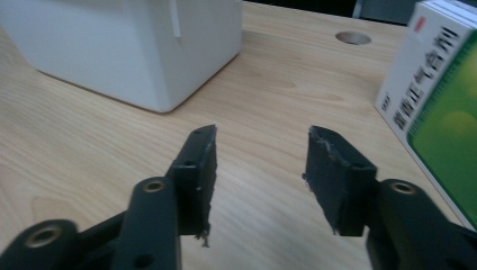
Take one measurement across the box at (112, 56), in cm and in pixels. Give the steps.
Real span ≈ 23.5 cm
Endpoints: (24, 56), (233, 56)
Span in pixels = 233 - 24 = 209 px
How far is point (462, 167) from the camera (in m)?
0.15
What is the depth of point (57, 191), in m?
0.17
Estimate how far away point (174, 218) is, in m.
0.06
